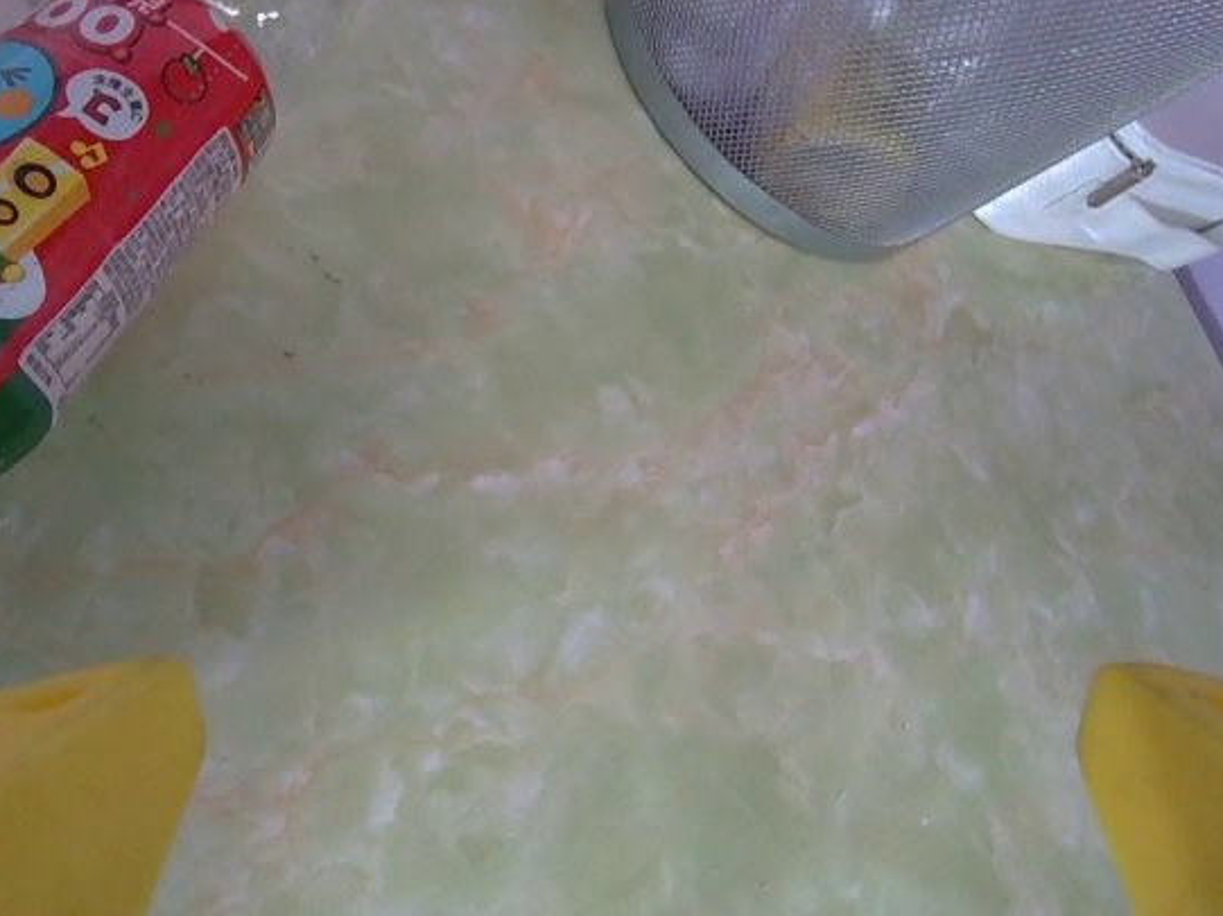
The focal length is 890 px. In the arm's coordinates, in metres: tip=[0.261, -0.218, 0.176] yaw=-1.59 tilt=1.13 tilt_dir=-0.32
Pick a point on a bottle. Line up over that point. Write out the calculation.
Bottle: pixel (68, 159)
Going straight down, the gripper lands at: (285, 776)
Error right in the image ≈ -0.082 m
Error up in the image ≈ 0.107 m
Image right, in the arm's axes = (cos(yaw), sin(yaw)) = (cos(-1.59), sin(-1.59)) = (-0.019, -1.000)
Image up, in the arm's axes = (-sin(yaw), cos(yaw)) = (1.000, -0.019)
Move = error right × image right + error up × image up = -0.082 × (-0.019, -1.000) + 0.107 × (1.000, -0.019) = (0.109, 0.080) m
Target = tip + move = (0.261, -0.218) + (0.109, 0.080) = (0.370, -0.138) m
Length of the move = √(0.109² + 0.080²) = 0.135 m
Already lined up (within 0.02 m)? 0.135 ≥ 0.02, so no
